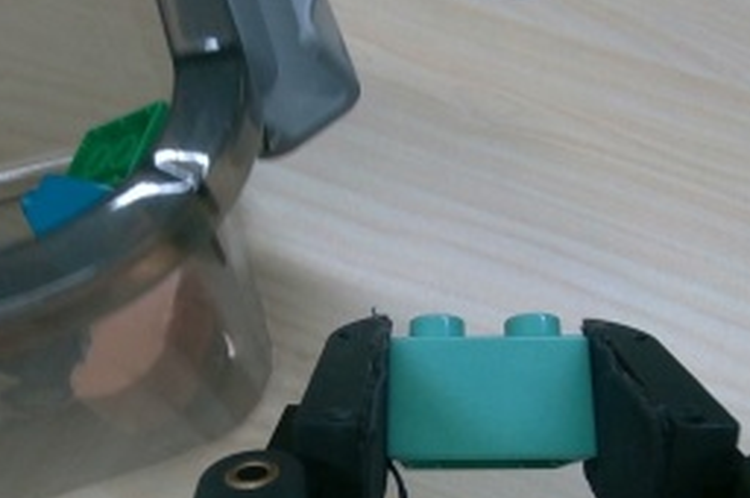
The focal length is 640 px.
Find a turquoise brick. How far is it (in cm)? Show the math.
Position in the image: (490, 394)
Endpoints: (490, 338), (490, 467)
Apparent size = 467 - 338 = 129 px
Real size ≈ 1.9 cm
Depth = focal length * real size / apparent size = 640 * 1.9 / 129 = 9.4 cm
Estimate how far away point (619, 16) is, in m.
0.285
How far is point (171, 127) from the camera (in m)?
0.088
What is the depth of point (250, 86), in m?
0.095
